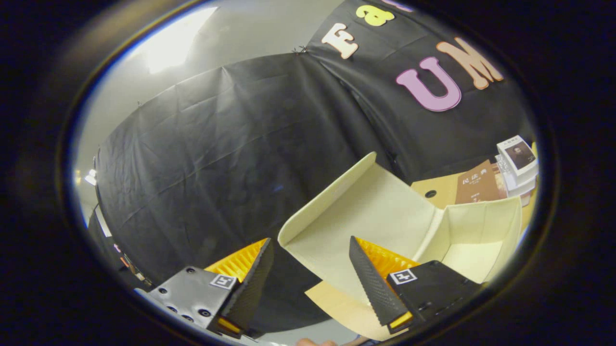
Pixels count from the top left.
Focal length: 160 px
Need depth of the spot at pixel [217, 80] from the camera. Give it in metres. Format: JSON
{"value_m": 0.67}

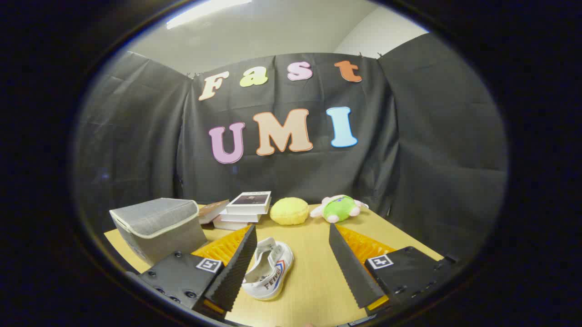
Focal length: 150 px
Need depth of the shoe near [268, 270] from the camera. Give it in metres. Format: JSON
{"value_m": 0.24}

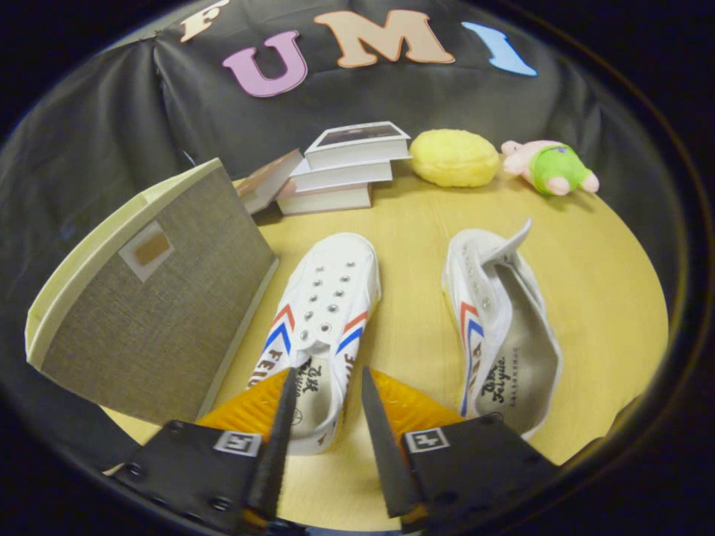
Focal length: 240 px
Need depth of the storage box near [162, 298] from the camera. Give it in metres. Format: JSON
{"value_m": 0.15}

